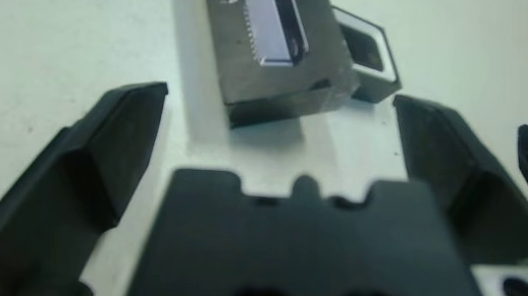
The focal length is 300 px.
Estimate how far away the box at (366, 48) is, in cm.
18.9
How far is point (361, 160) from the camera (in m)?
0.168
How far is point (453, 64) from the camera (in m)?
0.291
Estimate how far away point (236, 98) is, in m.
0.113
